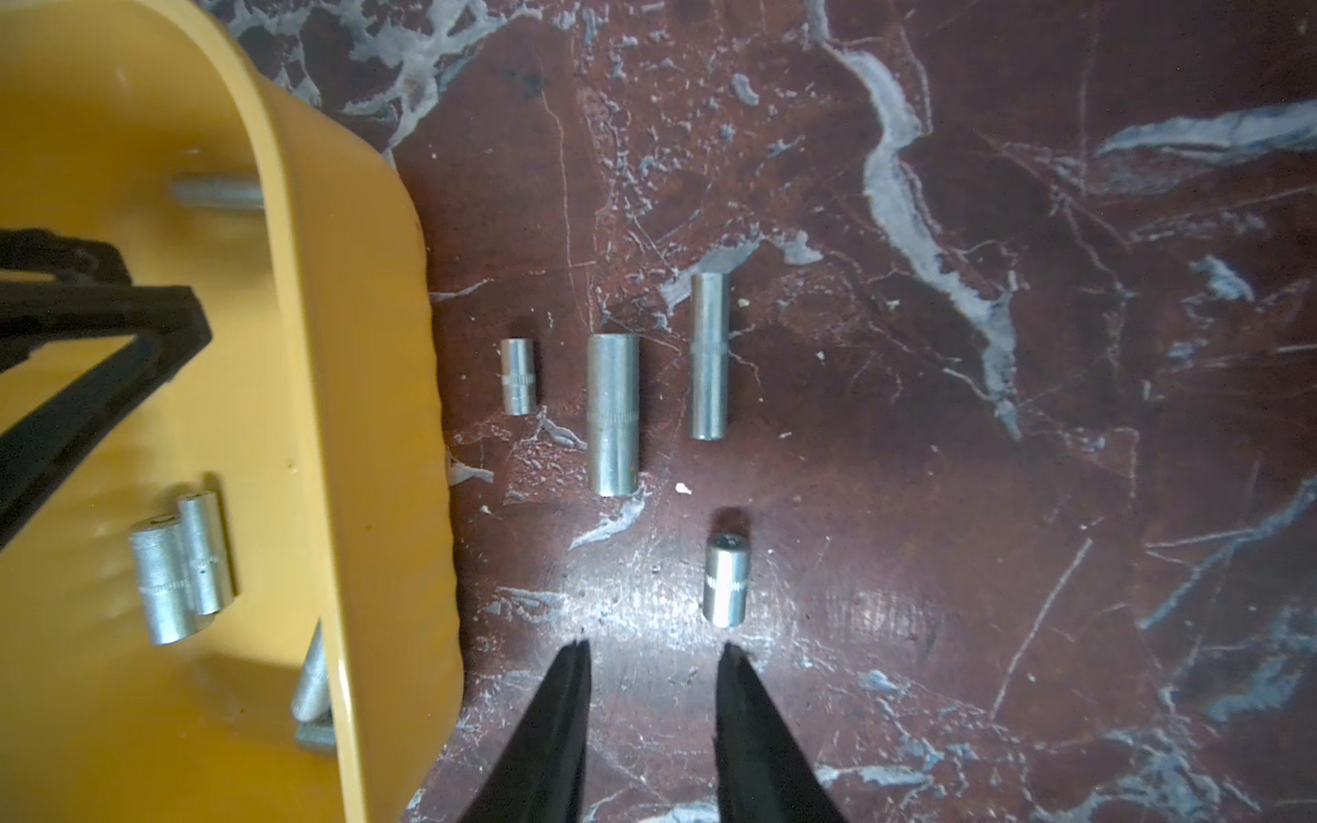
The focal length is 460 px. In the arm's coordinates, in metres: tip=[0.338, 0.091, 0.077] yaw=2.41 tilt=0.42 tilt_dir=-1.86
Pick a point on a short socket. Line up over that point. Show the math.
Short socket: pixel (514, 350)
Where the gripper would land: (686, 544)
Offset right in the picture ~ -0.057 m
Offset up in the picture ~ 0.062 m
Picture right, in the arm's axes = (cos(yaw), sin(yaw)) = (cos(2.41), sin(2.41)) = (-0.744, 0.668)
Picture up, in the arm's axes = (-sin(yaw), cos(yaw)) = (-0.668, -0.744)
Move = offset right * picture right + offset up * picture up = -0.057 * (-0.744, 0.668) + 0.062 * (-0.668, -0.744) = (0.001, -0.084) m
Goal = tip + move = (0.338, 0.091) + (0.001, -0.084) = (0.339, 0.007) m
Length of the move = sqrt(0.001**2 + (-0.084)**2) = 0.084 m
Lined up to begin with (within 0.02 m)? 0.084 >= 0.02, so no
